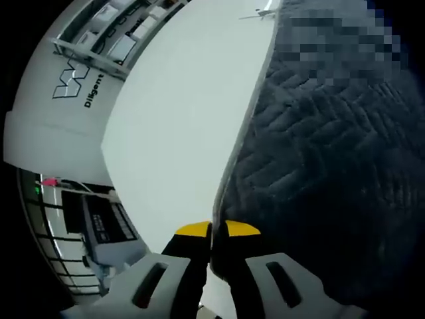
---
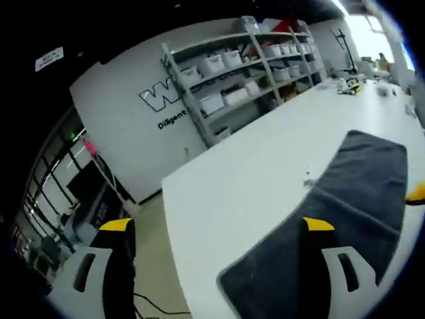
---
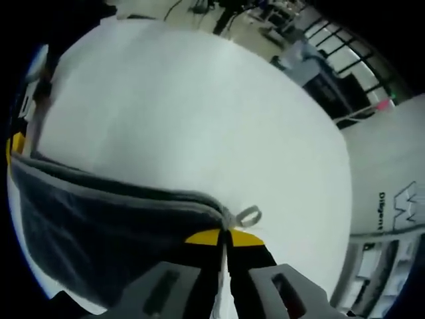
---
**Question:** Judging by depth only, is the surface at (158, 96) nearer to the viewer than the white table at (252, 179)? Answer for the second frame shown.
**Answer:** No

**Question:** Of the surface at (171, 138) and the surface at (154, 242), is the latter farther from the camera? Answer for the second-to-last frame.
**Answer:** No

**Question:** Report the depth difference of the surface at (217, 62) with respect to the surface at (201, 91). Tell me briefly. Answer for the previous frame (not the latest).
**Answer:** Something like -70.1 centimetres.

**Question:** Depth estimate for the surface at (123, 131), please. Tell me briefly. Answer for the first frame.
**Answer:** 32.7 centimetres.

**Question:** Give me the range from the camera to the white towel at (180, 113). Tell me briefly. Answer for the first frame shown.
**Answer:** Approximately 19.2 centimetres.

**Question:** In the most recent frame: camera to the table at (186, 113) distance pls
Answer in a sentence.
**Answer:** The depth is 18.4 centimetres.

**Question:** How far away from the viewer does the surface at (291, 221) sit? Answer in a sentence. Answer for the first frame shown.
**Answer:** The depth is 9.1 centimetres.

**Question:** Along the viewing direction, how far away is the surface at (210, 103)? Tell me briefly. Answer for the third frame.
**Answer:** Roughly 20.5 centimetres.

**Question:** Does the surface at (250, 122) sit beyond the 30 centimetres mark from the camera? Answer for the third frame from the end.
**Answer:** No

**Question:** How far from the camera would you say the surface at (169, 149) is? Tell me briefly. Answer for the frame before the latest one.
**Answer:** 245.2 centimetres or so.

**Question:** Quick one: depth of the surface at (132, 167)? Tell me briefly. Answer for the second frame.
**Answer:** About 216.7 centimetres from the camera.

